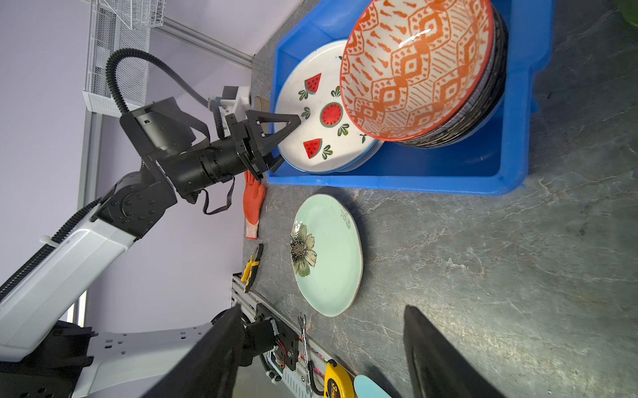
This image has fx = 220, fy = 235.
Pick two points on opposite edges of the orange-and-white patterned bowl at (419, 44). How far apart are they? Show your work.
Actual span: about 11.7 cm
Edges: (341, 70), (485, 70)
Span in the image = 485 - 341 = 144 px
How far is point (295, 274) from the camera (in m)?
0.459
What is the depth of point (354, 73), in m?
0.218
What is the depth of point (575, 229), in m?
0.187
